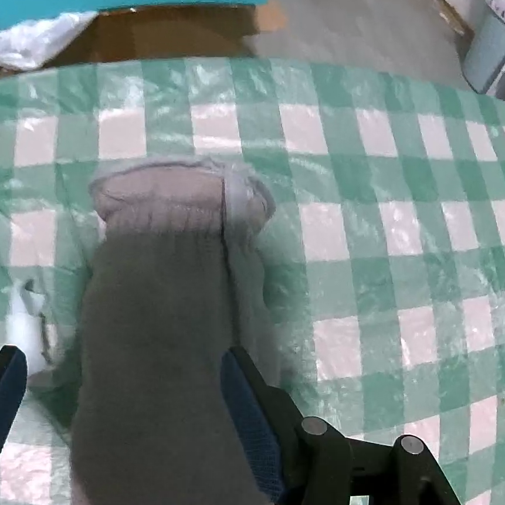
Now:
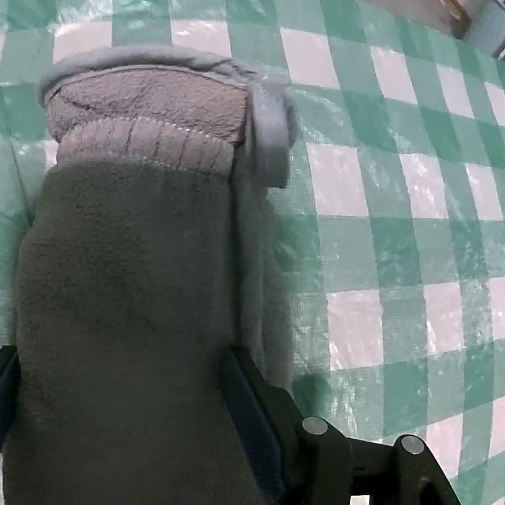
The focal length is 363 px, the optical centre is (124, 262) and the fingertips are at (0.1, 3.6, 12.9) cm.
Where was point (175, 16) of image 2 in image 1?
[194, 101]
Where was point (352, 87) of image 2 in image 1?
[338, 149]
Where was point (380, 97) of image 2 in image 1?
[363, 155]
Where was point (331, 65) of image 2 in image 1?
[321, 133]
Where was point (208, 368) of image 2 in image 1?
[214, 381]
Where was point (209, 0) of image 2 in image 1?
[221, 84]
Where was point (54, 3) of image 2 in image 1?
[95, 90]
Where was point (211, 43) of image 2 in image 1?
[223, 124]
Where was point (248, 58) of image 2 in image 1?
[252, 134]
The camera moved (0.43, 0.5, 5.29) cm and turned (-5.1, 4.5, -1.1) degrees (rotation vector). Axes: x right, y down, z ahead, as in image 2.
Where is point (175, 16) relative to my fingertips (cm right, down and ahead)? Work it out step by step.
Same point in image 1: (194, 101)
Lens distortion: too large to triangulate
Depth by eye ≈ 15.3 cm
Right of the camera ≈ 2.6 cm
Down from the camera ≈ -12.6 cm
Offset = (right, down, depth) − fingertips = (2.6, -12.6, 15.3) − (0.1, 3.6, 12.9) = (2.5, -16.2, 2.4) cm
Between the fingers? no
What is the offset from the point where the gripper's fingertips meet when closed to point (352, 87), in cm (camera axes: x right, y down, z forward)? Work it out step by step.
Same point in image 1: (338, 149)
Lens distortion: too large to triangulate
Depth by eye ≈ 14.7 cm
Right of the camera ≈ 12.0 cm
Down from the camera ≈ -9.3 cm
Offset = (right, down, depth) − fingertips = (12.0, -9.3, 14.7) − (0.1, 3.6, 12.9) = (11.9, -12.9, 1.8) cm
Between the fingers? no
